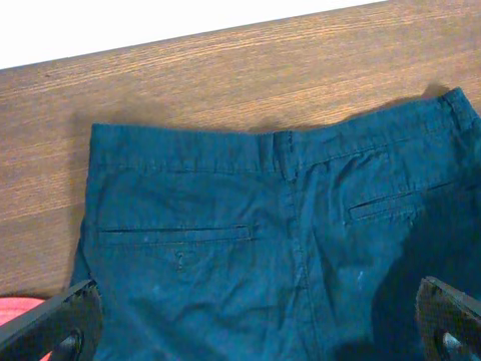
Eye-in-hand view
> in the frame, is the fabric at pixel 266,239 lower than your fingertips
no
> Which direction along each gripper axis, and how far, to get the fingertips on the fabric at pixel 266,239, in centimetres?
right by 0.5 centimeters, down by 12.2 centimeters, forward by 19.5 centimeters
